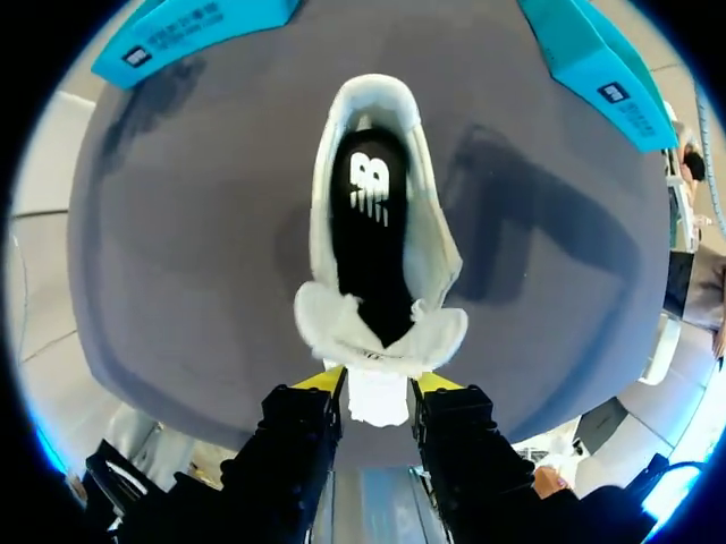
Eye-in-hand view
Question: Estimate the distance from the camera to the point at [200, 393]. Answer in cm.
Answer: Around 24.0 cm

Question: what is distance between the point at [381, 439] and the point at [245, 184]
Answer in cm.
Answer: Around 35.1 cm

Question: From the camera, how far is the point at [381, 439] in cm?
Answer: Around 27.2 cm

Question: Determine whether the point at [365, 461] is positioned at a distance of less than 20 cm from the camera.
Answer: No

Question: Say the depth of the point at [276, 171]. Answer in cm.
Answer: Around 20.5 cm

